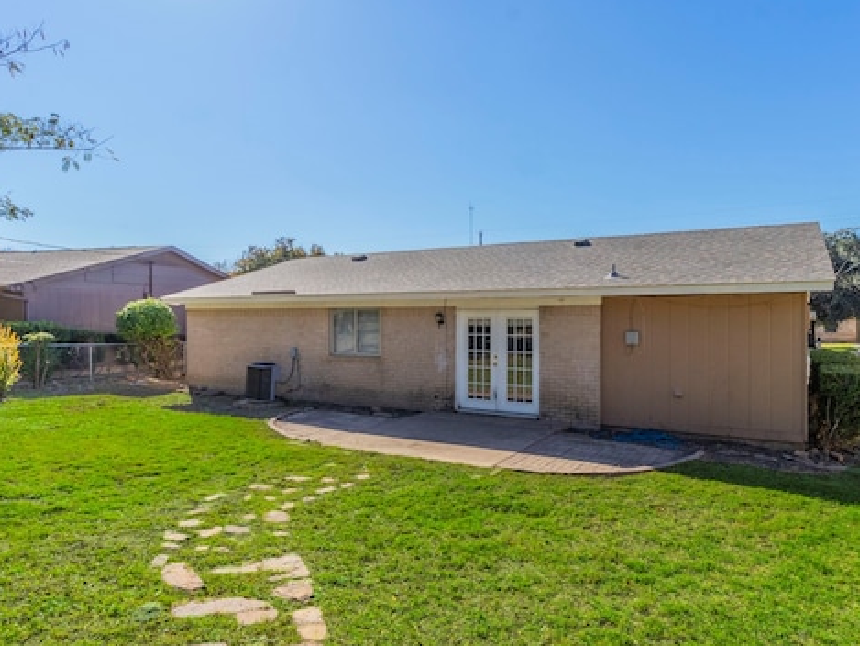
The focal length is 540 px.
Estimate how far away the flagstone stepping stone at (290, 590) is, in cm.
352.8
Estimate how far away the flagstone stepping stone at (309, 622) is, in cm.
314.3
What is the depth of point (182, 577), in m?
3.678
